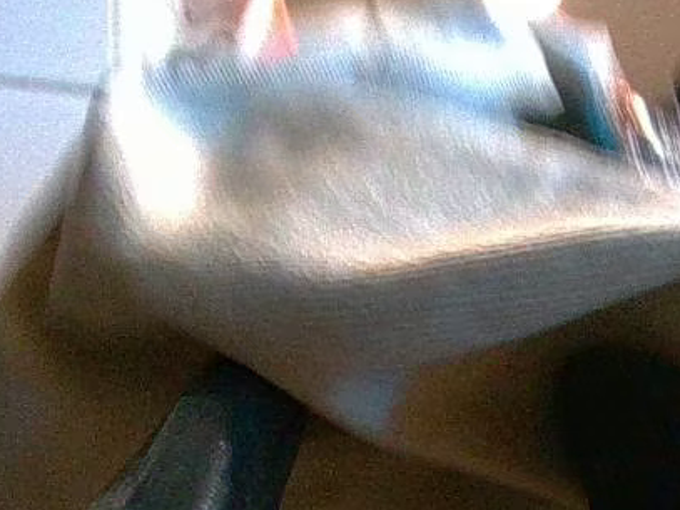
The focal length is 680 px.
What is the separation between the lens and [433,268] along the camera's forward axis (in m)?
0.074

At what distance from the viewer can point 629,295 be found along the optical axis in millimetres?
73

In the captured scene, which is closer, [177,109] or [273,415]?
[273,415]

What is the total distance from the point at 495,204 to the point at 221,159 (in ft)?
0.138

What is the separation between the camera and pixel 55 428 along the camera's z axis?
0.319 feet

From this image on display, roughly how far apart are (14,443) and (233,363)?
4.2 centimetres

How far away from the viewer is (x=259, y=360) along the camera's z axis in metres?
0.078

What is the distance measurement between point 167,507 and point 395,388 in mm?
29

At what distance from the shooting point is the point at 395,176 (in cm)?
9.7

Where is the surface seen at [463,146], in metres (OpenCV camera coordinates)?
(0.018, -0.016, 0.102)

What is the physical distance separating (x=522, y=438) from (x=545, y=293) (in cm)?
2.5

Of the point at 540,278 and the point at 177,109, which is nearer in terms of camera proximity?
the point at 540,278

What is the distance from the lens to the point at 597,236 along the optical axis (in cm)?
7.2

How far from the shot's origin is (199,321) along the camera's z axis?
0.081 m

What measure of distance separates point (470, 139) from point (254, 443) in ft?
0.183

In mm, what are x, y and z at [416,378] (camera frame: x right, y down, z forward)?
(9, 15, 78)

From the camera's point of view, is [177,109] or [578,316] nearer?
[578,316]

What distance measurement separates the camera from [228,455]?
69 millimetres

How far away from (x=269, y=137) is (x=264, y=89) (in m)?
0.011

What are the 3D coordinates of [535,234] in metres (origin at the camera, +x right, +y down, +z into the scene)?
(0.022, -0.002, 0.074)

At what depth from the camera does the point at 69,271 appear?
0.304 feet
